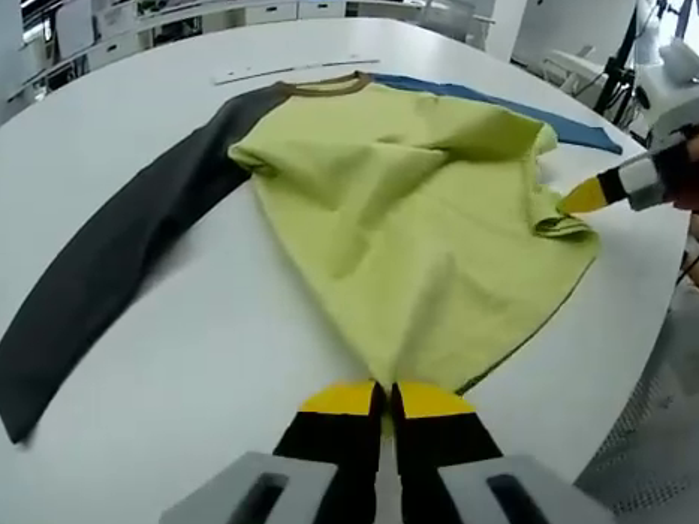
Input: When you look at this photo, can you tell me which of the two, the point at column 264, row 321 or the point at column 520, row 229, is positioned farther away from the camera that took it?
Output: the point at column 520, row 229
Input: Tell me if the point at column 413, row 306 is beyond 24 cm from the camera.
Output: no
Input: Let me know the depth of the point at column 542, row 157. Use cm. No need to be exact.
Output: 30 cm
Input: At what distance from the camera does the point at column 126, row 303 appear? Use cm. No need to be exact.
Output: 16 cm
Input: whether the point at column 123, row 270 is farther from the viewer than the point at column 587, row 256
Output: no
